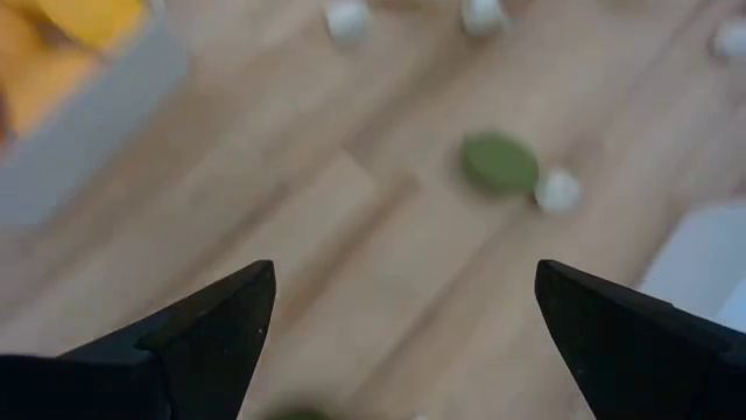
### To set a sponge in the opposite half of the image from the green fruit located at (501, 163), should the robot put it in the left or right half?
left

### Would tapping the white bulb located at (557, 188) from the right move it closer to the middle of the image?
yes

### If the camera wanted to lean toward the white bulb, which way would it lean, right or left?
right

